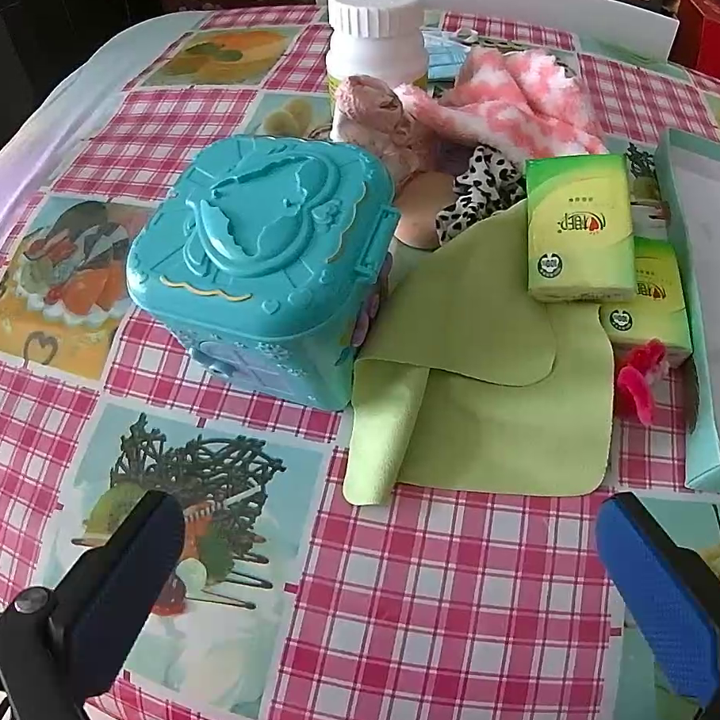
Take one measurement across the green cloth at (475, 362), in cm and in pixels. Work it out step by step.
Physical span ~ 10.7 cm
Edge pixels: (469, 228), (482, 491)
Span in pixels = sqrt((482 - 469)**2 + (491 - 228)**2) = 263 px
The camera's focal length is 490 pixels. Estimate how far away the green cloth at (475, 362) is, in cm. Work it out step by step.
Depth = focal length * physical span / span in pixels = 490 * 10.7 / 263 = 19.9 cm
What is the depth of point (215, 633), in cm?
15.8
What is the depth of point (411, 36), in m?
0.217
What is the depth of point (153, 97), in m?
0.323
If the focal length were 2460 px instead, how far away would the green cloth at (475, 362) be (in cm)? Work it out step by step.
Depth = focal length * physical span / span in pixels = 2460 * 10.7 / 263 = 100.1 cm
